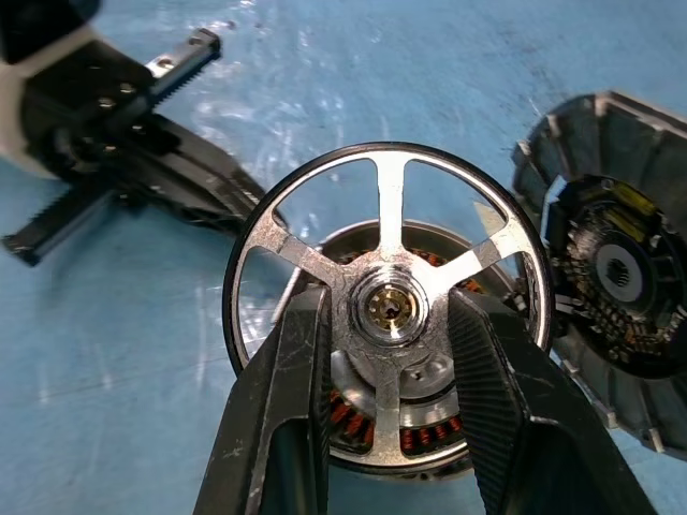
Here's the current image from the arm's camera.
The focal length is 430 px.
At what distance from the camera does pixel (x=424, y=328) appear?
99mm
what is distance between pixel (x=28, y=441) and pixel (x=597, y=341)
189mm
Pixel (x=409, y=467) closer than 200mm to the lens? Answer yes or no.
yes
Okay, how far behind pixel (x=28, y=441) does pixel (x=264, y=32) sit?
128mm
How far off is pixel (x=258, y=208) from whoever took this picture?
100mm
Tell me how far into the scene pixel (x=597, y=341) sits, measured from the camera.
120mm
